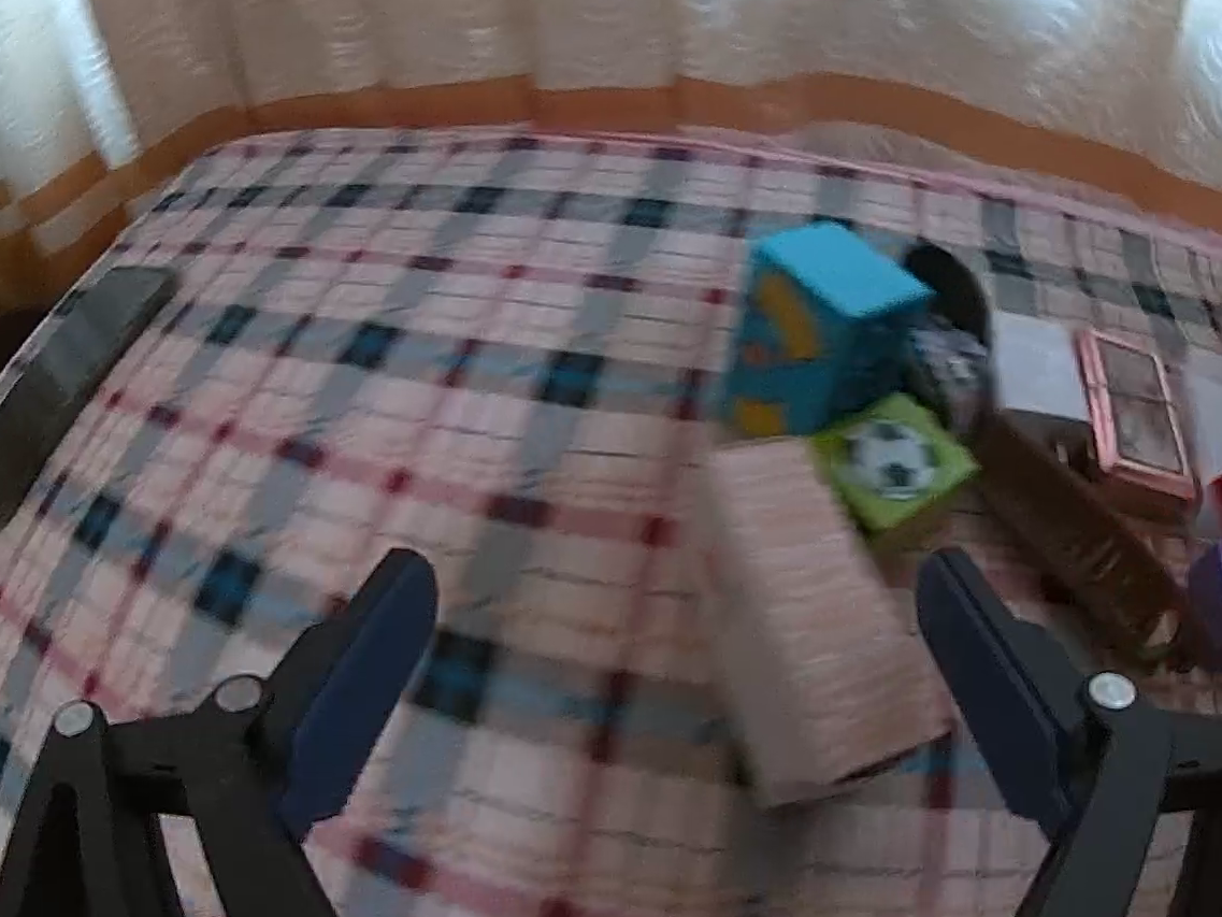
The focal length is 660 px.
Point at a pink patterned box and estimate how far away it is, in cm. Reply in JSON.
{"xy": [811, 611], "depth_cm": 12.4}
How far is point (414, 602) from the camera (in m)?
0.097
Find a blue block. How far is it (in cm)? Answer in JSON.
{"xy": [822, 331], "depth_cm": 15.9}
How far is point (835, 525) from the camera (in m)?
0.139
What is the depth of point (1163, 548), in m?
0.173
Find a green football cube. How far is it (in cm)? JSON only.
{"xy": [892, 466], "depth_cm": 16.2}
